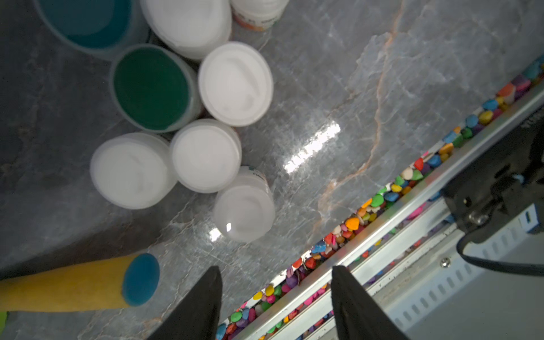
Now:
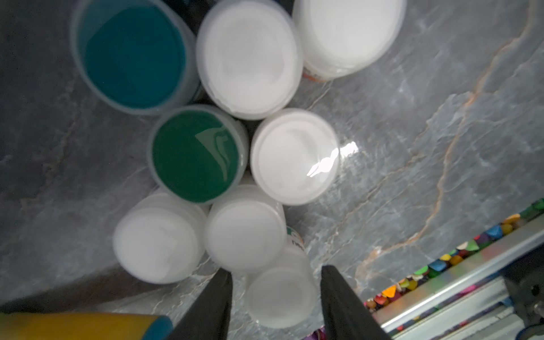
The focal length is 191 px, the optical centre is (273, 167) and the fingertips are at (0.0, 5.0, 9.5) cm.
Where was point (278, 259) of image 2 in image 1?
[238, 180]
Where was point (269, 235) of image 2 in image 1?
[224, 155]
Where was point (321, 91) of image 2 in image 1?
[263, 40]
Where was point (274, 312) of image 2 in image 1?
[240, 227]
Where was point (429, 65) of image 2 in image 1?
[350, 11]
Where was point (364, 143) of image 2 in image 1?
[307, 85]
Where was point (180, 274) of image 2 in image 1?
[154, 198]
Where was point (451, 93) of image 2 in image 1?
[372, 34]
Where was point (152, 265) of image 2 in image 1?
[128, 192]
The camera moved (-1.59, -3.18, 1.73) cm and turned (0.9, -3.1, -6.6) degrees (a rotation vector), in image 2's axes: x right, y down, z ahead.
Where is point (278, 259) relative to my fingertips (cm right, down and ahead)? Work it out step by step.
Same point in image 1: (238, 180)
Lens distortion: small
Corrected for the turn = (238, 180) rotated by (-0.9, 3.1, 6.6) degrees = (247, 179)
Parallax in y = 179 - 259 = -80 px
Pixels from centre = 179 - 167 = 12 px
Depth = (focal length * move down - pixels from centre * move ahead) / parallax = (191 * (-3.18) - 12 * 1.73) / (-80) = (-607.38 - 20.76) / (-80) = -628.14 / (-80) = 7.9 cm
Right of the camera ≈ 0.2 cm
Down from the camera ≈ 3.5 cm
Offset = (right, down, depth) - fingertips = (0.2, 3.5, 7.9) - (0.0, 5.0, 9.5) = (0.2, -1.5, -1.6) cm
Between the fingers? no
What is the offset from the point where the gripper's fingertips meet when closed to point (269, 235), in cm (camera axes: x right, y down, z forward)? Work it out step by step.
Same point in image 1: (224, 155)
Lens distortion: small
Corrected for the turn = (224, 155) rotated by (-0.9, 3.1, 6.6) degrees = (236, 153)
Parallax in y = 153 - 235 = -82 px
Pixels from centre = 153 - 167 = -14 px
Depth = (focal length * move down - pixels from centre * move ahead) / parallax = (191 * (-3.18) - (-14) * 1.73) / (-82) = (-607.38 - (-24.22)) / (-82) = -583.16 / (-82) = 7.1 cm
Right of the camera = (x - centre x) * depth / focal length = (269 - 273) * 7.1 / 191 = -0.1 cm
Down from the camera = (y - centre y) * depth / focal length = (235 - 167) * 7.1 / 191 = 2.5 cm
Offset = (right, down, depth) - fingertips = (-0.1, 2.5, 7.1) - (0.0, 5.0, 9.5) = (-0.1, -2.5, -2.4) cm
Between the fingers? no
